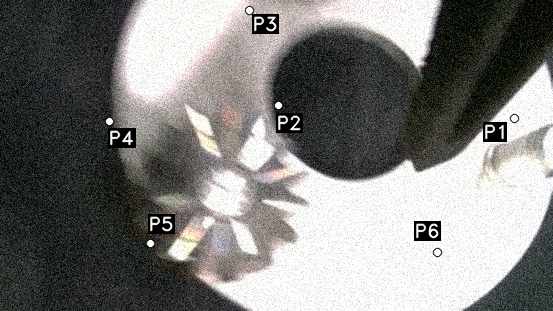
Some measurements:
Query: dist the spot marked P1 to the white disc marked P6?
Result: 5.1cm.
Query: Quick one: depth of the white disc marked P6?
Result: 18.8cm.
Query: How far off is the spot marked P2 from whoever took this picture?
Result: 19.7cm.
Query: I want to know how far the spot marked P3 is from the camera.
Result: 19.5cm.
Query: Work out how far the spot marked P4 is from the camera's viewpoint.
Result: 18.6cm.
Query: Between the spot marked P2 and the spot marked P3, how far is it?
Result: 3.1cm.
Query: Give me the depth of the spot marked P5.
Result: 18.0cm.
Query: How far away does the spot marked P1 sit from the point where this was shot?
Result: 20.5cm.
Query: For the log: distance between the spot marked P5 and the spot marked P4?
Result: 3.8cm.
